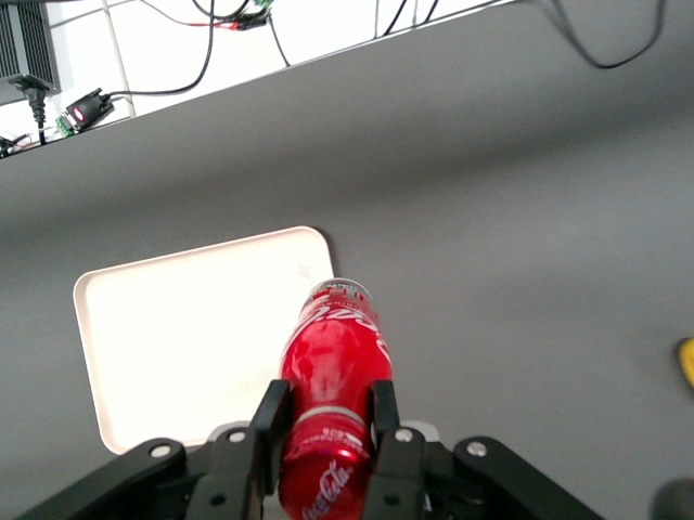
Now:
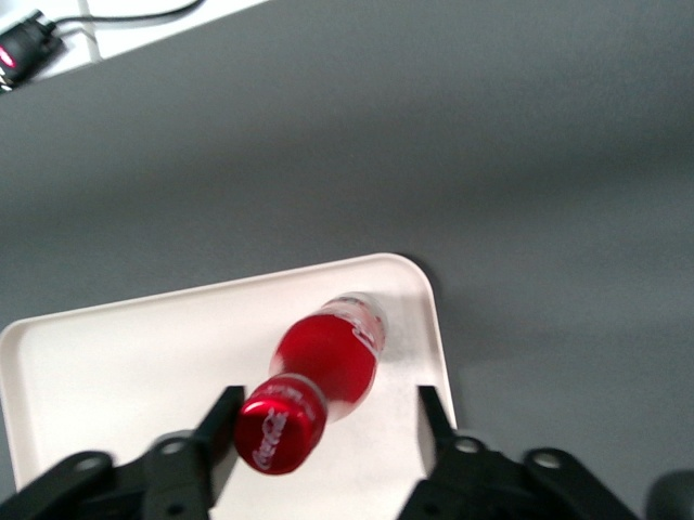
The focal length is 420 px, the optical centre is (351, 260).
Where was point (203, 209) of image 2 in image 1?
[198, 203]
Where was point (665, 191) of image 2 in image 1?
[449, 190]
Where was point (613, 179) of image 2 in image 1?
[423, 184]
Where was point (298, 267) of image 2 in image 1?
[254, 236]
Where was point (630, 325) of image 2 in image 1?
[434, 263]
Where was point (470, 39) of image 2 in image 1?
[346, 108]
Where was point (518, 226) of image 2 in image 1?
[374, 211]
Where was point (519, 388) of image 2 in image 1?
[377, 300]
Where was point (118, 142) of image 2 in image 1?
[147, 164]
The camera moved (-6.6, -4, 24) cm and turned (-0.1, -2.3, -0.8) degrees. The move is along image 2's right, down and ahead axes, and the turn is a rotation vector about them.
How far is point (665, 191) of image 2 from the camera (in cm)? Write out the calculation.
In image 1: (449, 190)
Lens distortion: small
Corrected for the turn = (449, 190) rotated by (0.1, 2.3, 0.8) degrees = (468, 190)
Disparity in x = 468 - 665 = -197 px
Pixels from centre = 468 - 351 = 117 px
Depth = (focal length * move right - pixels from centre * move ahead) / disparity = (420 * (-6.6) - 117 * 24) / (-197) = (-2772 - 2808) / (-197) = -5580 / (-197) = 28.3 cm
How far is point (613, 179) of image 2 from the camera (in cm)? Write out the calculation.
In image 1: (423, 184)
Lens distortion: small
Corrected for the turn = (423, 184) rotated by (0.1, 2.3, 0.8) degrees = (442, 184)
Disparity in x = 442 - 613 = -171 px
Pixels from centre = 442 - 351 = 91 px
Depth = (focal length * move right - pixels from centre * move ahead) / disparity = (420 * (-6.6) - 91 * 24) / (-171) = (-2772 - 2184) / (-171) = -4956 / (-171) = 29.0 cm
